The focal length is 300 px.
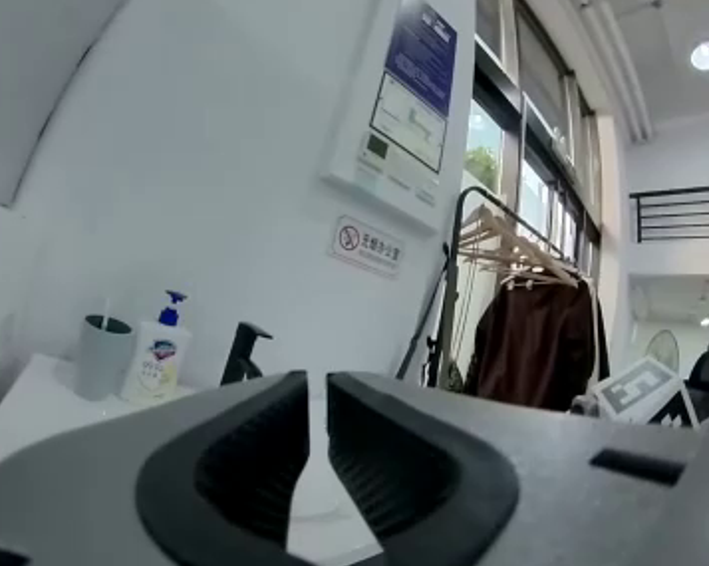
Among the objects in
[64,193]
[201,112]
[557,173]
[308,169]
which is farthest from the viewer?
[557,173]

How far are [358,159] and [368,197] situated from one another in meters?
0.106

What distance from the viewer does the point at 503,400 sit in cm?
132.9

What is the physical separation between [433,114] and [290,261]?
68.5 centimetres

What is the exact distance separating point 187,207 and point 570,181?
10.881 feet

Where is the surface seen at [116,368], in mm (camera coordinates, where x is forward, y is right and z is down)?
(387, -366, 150)

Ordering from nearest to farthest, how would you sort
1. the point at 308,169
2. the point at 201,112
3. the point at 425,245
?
the point at 201,112 → the point at 308,169 → the point at 425,245

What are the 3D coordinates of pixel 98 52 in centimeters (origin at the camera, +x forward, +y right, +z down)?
(35.6, -50.8, -44.7)

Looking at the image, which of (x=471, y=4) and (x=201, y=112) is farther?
(x=471, y=4)

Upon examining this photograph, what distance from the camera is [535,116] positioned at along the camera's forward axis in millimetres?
2030

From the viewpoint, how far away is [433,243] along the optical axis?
96.1 centimetres

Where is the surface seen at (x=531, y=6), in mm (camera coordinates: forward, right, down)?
(2487, 2304, -3192)

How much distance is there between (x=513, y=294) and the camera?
145.9cm

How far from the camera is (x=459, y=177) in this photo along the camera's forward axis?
993 millimetres

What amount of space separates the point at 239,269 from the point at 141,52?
0.523 metres

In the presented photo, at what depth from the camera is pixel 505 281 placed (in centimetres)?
152.2

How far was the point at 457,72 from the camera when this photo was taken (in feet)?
3.188

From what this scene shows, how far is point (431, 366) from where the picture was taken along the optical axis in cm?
88.7

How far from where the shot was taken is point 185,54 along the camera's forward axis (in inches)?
18.34

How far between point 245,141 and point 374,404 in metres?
0.651

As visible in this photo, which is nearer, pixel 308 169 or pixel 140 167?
pixel 140 167

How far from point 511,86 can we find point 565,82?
109.05 inches
